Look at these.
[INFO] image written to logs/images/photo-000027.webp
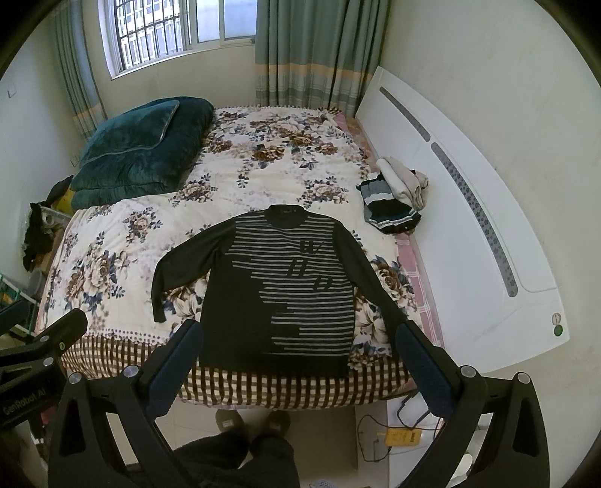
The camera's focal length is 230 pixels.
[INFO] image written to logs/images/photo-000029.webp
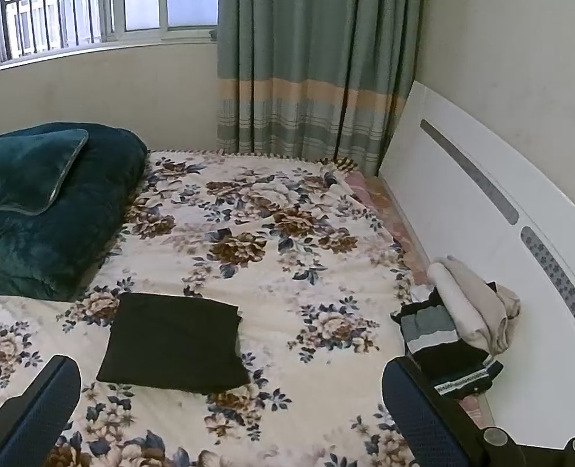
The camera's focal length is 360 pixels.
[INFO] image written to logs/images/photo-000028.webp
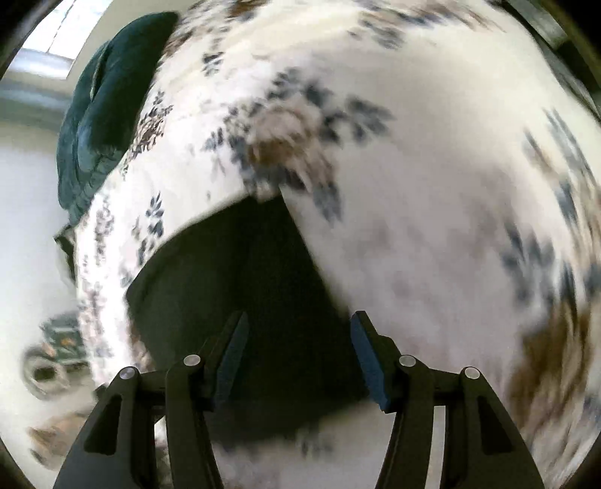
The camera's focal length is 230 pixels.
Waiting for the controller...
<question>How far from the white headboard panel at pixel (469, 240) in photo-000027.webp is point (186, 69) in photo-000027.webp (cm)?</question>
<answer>202.5 centimetres</answer>
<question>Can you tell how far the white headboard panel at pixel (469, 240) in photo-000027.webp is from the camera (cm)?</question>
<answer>61.0 centimetres</answer>
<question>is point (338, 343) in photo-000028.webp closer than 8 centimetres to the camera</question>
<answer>nope</answer>
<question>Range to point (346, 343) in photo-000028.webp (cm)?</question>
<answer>11.7 centimetres</answer>
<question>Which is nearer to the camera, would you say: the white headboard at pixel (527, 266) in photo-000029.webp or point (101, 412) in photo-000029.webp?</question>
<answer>point (101, 412) in photo-000029.webp</answer>
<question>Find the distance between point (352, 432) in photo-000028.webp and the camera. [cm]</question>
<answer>10.8 centimetres</answer>
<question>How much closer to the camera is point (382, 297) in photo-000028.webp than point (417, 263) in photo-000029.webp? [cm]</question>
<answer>97.4 centimetres</answer>
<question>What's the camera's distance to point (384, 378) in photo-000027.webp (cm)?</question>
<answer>59.9 centimetres</answer>
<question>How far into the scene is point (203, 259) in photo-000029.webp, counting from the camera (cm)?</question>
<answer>97.2 centimetres</answer>
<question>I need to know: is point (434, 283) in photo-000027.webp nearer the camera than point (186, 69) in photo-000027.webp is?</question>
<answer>yep</answer>
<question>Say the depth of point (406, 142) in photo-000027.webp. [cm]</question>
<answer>94.1 centimetres</answer>
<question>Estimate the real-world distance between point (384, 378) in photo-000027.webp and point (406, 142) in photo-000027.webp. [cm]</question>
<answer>100.5 centimetres</answer>
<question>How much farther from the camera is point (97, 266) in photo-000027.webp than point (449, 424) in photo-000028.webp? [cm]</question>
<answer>65.9 centimetres</answer>
